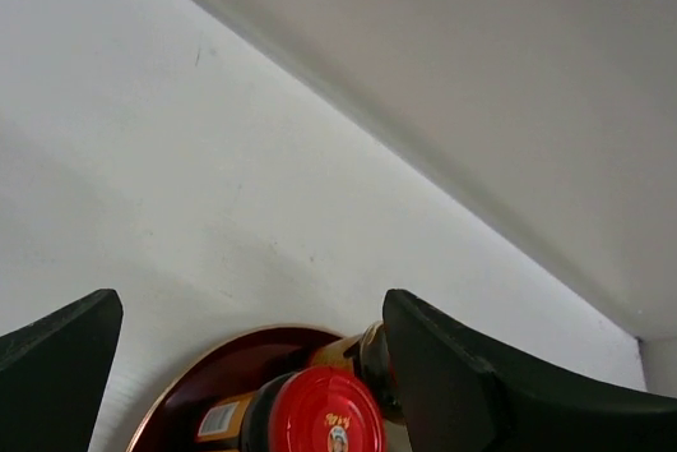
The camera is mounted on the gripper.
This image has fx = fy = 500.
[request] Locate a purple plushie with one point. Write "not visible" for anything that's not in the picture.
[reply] not visible
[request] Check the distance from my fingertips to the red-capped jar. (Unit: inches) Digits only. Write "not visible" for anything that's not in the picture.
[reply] 4.2
